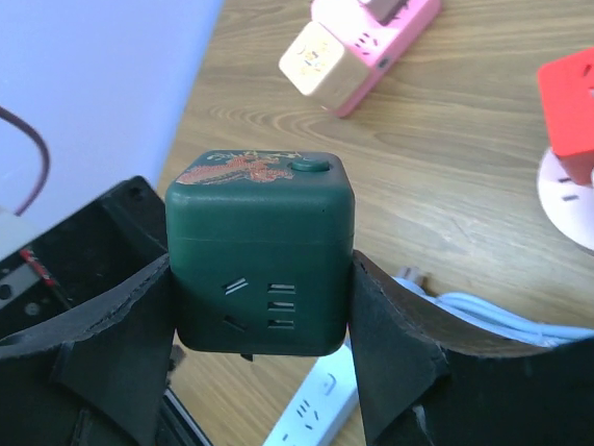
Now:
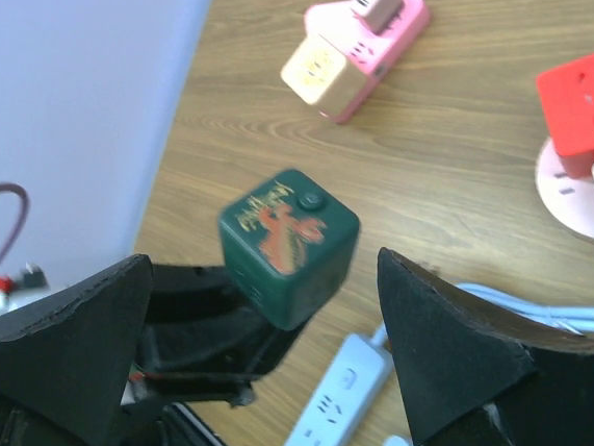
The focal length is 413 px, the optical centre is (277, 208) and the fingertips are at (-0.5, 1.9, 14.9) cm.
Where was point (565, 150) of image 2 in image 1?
[563, 151]
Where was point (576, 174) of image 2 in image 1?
[579, 179]
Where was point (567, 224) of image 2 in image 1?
[567, 234]
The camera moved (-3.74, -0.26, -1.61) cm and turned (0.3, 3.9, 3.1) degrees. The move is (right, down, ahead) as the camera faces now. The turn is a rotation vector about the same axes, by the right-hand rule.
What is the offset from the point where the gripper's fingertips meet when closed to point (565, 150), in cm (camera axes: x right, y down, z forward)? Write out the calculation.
Same point in image 1: (563, 151)
Lens distortion: small
Corrected for the turn = (563, 151) rotated by (-0.3, -3.9, -3.1) degrees = (520, 142)
Disparity in x = 520 - 565 = -45 px
Pixels from centre = 520 - 277 = 243 px
Depth = (focal length × move right - pixels from centre × move ahead) / disparity = (413 × (-3.74) - 243 × (-1.61)) / (-45) = (-1544.62 - (-391.23)) / (-45) = -1153.39 / (-45) = 25.6 cm
Right of the camera ≈ 18.1 cm
Down from the camera ≈ -3.6 cm
Offset = (right, down, depth) - fingertips = (18.1, -3.6, 25.6) - (-0.5, 1.9, 14.9) = (18.6, -5.5, 10.7) cm
Between the fingers? no
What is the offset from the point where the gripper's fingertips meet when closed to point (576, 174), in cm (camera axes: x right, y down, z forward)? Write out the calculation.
Same point in image 1: (579, 179)
Lens distortion: small
Corrected for the turn = (579, 179) rotated by (-0.3, -3.9, -3.1) degrees = (536, 168)
Disparity in x = 536 - 576 = -40 px
Pixels from centre = 536 - 277 = 259 px
Depth = (focal length × move right - pixels from centre × move ahead) / disparity = (413 × (-3.74) - 259 × (-1.61)) / (-40) = (-1544.62 - (-416.99)) / (-40) = -1127.63 / (-40) = 28.2 cm
Right of the camera ≈ 20.7 cm
Down from the camera ≈ -2.3 cm
Offset = (right, down, depth) - fingertips = (20.7, -2.3, 28.2) - (-0.5, 1.9, 14.9) = (21.2, -4.2, 13.3) cm
Between the fingers? no
